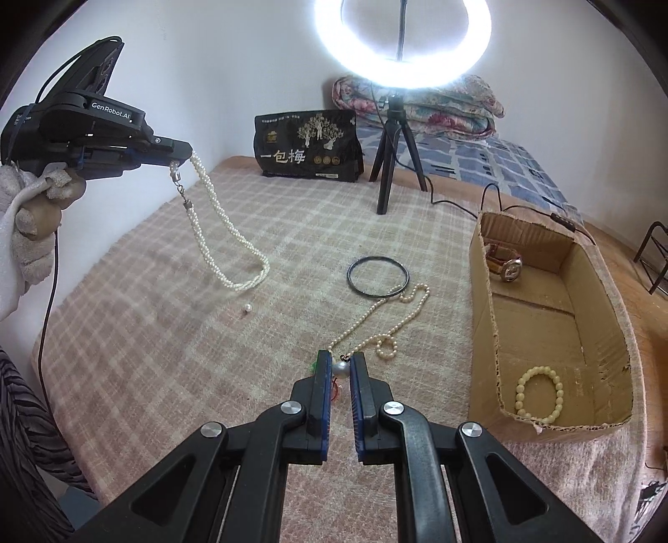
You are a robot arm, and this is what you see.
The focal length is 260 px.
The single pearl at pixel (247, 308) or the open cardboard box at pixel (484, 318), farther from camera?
single pearl
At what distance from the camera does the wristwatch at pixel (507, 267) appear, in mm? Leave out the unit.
252
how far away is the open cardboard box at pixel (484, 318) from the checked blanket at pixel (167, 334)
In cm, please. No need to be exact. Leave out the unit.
32
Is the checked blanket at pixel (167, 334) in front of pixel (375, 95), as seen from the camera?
yes
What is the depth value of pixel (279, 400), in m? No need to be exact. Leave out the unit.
0.20
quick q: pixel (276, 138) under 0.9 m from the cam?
yes
